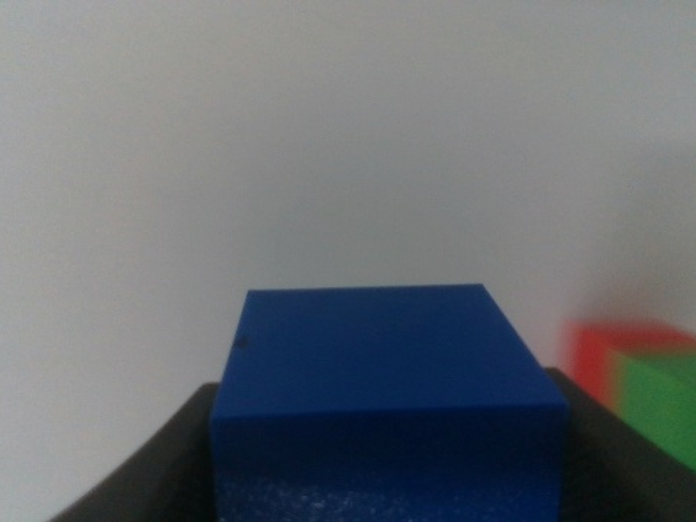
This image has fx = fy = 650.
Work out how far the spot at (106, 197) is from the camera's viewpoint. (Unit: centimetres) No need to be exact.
Depth: 29 cm.

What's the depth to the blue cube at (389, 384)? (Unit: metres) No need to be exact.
0.11 m, roughly.

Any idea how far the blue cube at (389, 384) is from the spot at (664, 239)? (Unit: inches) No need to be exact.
It's about 10 in.

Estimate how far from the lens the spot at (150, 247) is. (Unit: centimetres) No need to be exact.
It's roughly 30 cm from the lens.

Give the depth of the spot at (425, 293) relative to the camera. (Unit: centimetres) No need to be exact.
Approximately 23 cm.

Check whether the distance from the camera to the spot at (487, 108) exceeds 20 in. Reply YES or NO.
NO

